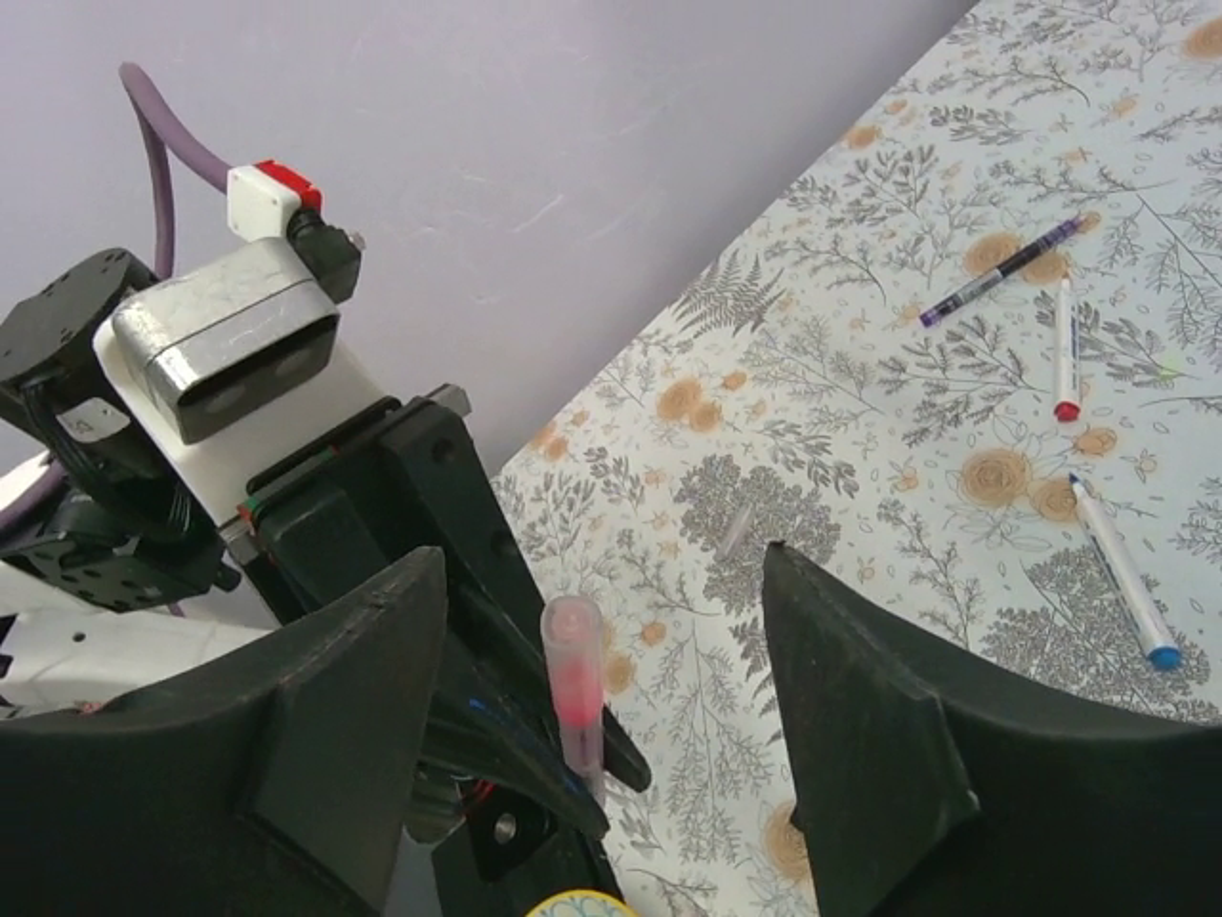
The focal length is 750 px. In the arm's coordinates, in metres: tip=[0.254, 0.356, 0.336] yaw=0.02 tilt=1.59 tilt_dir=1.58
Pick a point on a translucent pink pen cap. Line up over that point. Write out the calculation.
Translucent pink pen cap: pixel (569, 625)
Where the gripper would land: (1022, 874)
Gap right in the picture: about -0.017 m
Gap up in the picture: about -0.005 m (as if seen from straight overhead; perspective puts the point's pixel above the landing spot)
Picture right, in the arm's axes = (cos(yaw), sin(yaw)) = (cos(0.02), sin(0.02)) = (1.000, 0.020)
Picture up, in the arm's axes = (-sin(yaw), cos(yaw)) = (-0.020, 1.000)
Move = gap right * picture right + gap up * picture up = -0.017 * (1.000, 0.020) + (-0.005) * (-0.020, 1.000) = (-0.017, -0.005) m
Goal = tip + move = (0.254, 0.356) + (-0.017, -0.005) = (0.237, 0.351) m
Length of the move = sqrt((-0.017)^2 + (-0.005)^2) = 0.018 m
Lined up before moving (within 0.02 m)? 0.018 < 0.02, so yes
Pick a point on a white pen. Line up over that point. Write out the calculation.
White pen: pixel (1159, 648)
Where the gripper would land: (1022, 874)
Gap right in the picture: about 0.091 m
Gap up in the picture: about 0.079 m
Picture right, in the arm's axes = (cos(yaw), sin(yaw)) = (cos(0.02), sin(0.02)) = (1.000, 0.020)
Picture up, in the arm's axes = (-sin(yaw), cos(yaw)) = (-0.020, 1.000)
Move = gap right * picture right + gap up * picture up = 0.091 * (1.000, 0.020) + 0.079 * (-0.020, 1.000) = (0.089, 0.081) m
Goal = tip + move = (0.254, 0.356) + (0.089, 0.081) = (0.343, 0.437) m
Length of the move = sqrt(0.089^2 + 0.081^2) = 0.120 m
Lined up before moving (within 0.02 m)? 0.120 >= 0.02, so no
